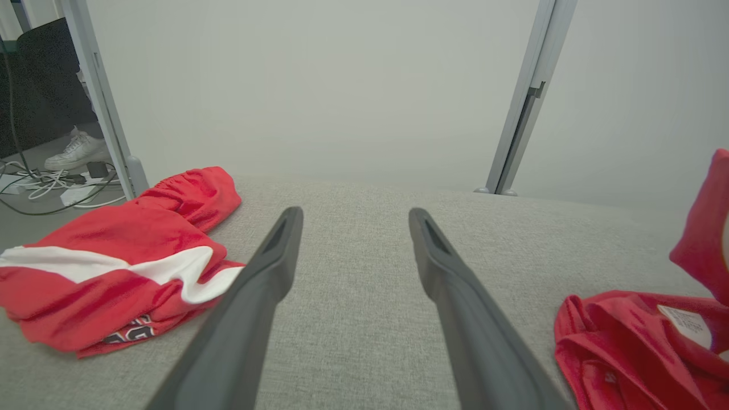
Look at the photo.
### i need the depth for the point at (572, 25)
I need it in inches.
21.1

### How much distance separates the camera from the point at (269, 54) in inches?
24.3

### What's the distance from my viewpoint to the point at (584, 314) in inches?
7.5

